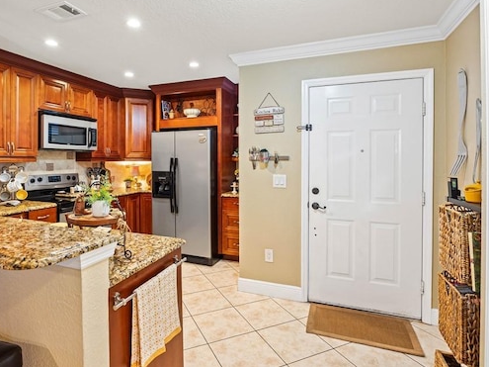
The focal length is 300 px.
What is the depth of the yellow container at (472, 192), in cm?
136.7
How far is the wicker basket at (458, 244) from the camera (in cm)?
137.1
